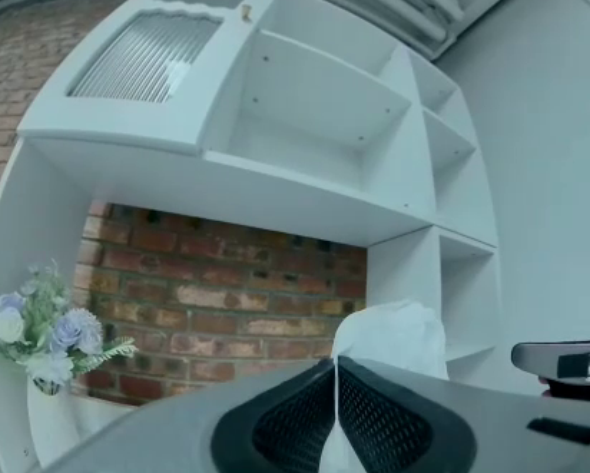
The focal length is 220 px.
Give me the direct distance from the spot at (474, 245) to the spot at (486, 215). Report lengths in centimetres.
About 15.6 cm
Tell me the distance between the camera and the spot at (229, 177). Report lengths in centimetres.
About 29.0 cm
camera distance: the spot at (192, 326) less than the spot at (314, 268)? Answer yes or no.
Yes
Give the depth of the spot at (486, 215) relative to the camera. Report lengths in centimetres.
About 45.7 cm
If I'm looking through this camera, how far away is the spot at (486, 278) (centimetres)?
About 42.9 cm
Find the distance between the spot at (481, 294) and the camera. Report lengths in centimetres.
About 43.1 cm
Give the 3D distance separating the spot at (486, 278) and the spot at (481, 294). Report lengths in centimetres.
About 4.4 cm
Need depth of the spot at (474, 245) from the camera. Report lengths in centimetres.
About 39.0 cm
